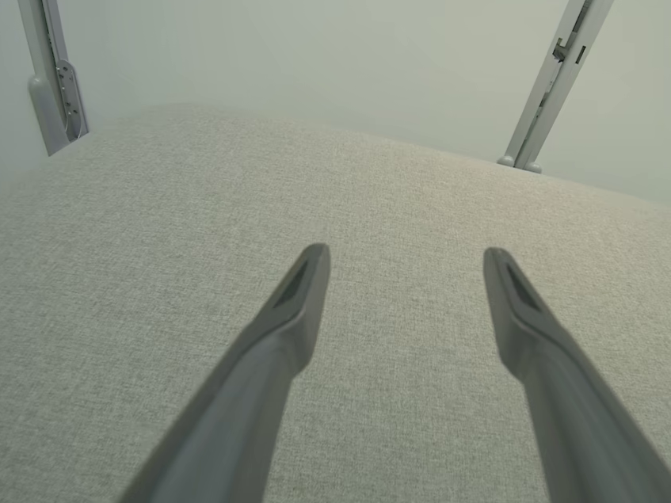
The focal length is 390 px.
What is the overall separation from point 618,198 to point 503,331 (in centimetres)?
52.8

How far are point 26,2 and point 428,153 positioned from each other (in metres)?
0.772

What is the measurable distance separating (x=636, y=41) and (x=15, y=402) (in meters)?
1.005

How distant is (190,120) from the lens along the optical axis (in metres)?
0.459

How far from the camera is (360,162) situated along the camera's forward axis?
1.377ft

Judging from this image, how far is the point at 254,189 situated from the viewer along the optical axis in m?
0.354

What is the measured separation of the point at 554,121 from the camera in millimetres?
785

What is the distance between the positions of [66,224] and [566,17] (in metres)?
0.848

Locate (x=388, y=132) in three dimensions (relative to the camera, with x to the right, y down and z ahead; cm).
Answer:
(12.2, -27.2, 86.3)

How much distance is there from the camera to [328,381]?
22.7 centimetres

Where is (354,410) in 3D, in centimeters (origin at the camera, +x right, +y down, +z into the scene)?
(1.1, 8.8, 21.7)

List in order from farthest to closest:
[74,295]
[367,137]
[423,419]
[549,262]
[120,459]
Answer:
[367,137]
[549,262]
[74,295]
[423,419]
[120,459]

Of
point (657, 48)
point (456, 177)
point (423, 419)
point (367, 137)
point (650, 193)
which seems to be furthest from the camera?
point (650, 193)

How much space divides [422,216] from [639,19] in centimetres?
71.5

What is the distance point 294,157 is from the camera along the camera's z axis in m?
0.408

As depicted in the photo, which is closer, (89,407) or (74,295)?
(89,407)

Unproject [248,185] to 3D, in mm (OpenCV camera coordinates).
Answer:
(-76, -59, 357)

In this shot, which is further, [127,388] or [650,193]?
[650,193]

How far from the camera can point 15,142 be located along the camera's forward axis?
29.74 inches

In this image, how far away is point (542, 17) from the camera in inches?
26.37

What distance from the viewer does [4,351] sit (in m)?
0.226

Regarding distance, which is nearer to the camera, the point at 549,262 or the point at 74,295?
the point at 74,295

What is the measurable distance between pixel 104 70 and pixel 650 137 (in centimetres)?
122.0
